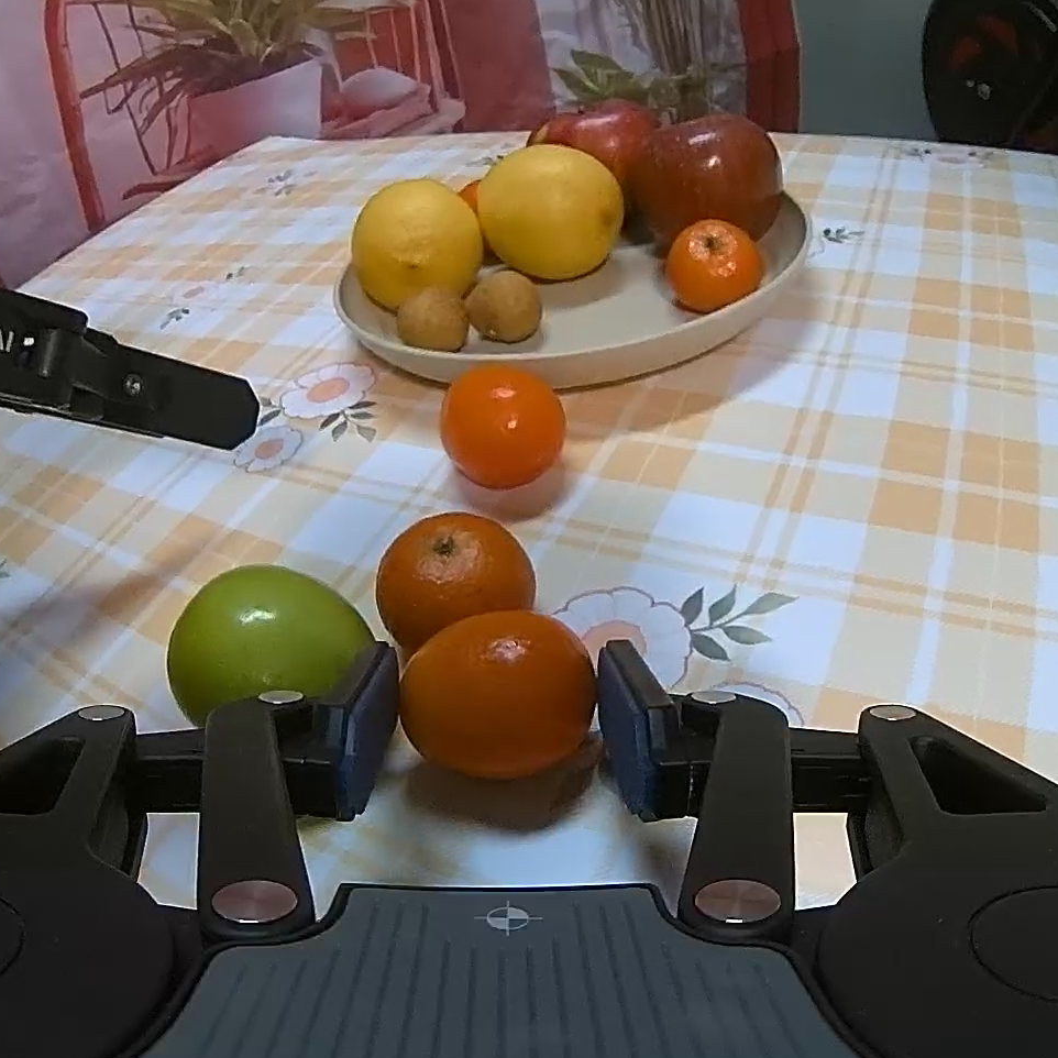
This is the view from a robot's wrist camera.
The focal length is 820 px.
If the photo were rotated 180 degrees, which side of the green apple would the orange at [500, 427] be on, right or left? Answer in JSON.
Answer: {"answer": "left"}
If the orange at [500, 427] stays put and the green apple is nudged sideways toward it, is the green apple nudged right or left? Answer in JSON.
Answer: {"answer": "right"}
